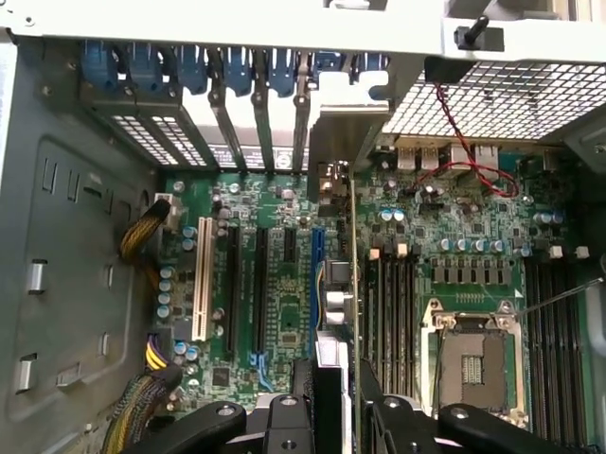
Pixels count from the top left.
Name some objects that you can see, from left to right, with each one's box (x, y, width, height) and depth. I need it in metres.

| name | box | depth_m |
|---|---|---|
| blue plastic clip | [80, 41, 38, 51] | 0.161 |
| black yellow cable bundle | [101, 364, 81, 90] | 0.190 |
| black yellow cable bundle | [118, 199, 52, 92] | 0.209 |
| blue plastic clip | [128, 43, 35, 50] | 0.162 |
| black yellow cable bundle | [146, 335, 23, 35] | 0.229 |
| green motherboard | [155, 153, 436, 291] | 0.281 |
| blue plastic clip | [176, 44, 32, 51] | 0.161 |
| white PCI slot | [191, 218, 24, 123] | 0.255 |
| black RAM slot | [223, 227, 19, 130] | 0.272 |
| blue plastic clip | [223, 47, 30, 49] | 0.162 |
| blue plastic clip | [250, 353, 24, 40] | 0.263 |
| black RAM slot | [252, 228, 17, 126] | 0.270 |
| blue plastic clip | [268, 49, 27, 48] | 0.161 |
| black RAM slot | [283, 228, 13, 35] | 0.273 |
| blue PCI slot | [309, 228, 17, 127] | 0.273 |
| blue plastic clip | [312, 51, 34, 32] | 0.168 |
| black RAM slot | [401, 257, 16, 139] | 0.274 |
| red wire | [416, 83, 103, 115] | 0.254 |
| black PCI slot | [525, 259, 62, 187] | 0.277 |

